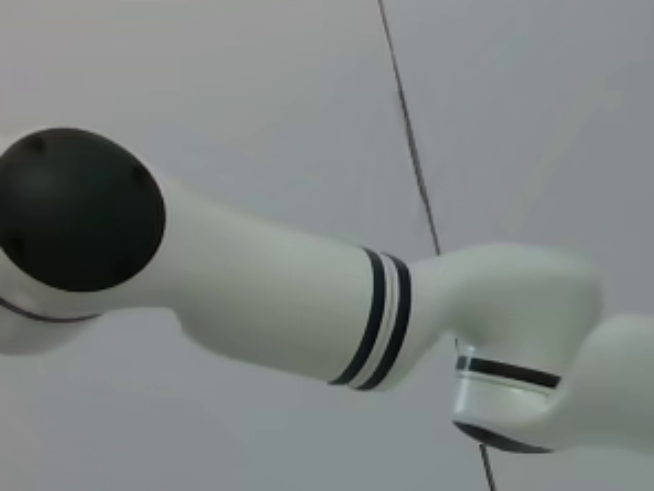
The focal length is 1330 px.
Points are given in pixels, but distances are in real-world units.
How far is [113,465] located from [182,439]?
4.6 cm

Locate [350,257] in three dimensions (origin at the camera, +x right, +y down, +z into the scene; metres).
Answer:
(0.009, 0.005, 0.541)

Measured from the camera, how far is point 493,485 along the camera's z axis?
0.881m

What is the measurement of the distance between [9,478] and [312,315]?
419 millimetres

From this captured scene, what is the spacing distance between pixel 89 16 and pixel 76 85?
0.044 metres

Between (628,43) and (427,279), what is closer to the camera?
(427,279)

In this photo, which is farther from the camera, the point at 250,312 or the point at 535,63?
the point at 535,63

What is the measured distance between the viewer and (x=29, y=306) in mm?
494

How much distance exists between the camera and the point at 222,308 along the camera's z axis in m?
0.515

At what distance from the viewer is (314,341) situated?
528mm

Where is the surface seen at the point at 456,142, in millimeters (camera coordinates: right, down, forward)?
(85, -68, 883)

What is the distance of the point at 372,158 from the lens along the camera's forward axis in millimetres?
879

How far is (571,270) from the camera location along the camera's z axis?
56.2 cm

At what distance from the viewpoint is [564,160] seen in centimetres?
88.5

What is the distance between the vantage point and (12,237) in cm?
48.0

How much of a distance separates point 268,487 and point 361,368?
1.183ft

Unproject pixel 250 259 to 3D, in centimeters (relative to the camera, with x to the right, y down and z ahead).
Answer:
(-2.9, 0.6, 51.6)

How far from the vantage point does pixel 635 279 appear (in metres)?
0.884

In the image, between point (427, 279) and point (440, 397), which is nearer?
point (427, 279)

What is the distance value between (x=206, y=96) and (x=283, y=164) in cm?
6.4

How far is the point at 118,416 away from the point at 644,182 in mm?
379
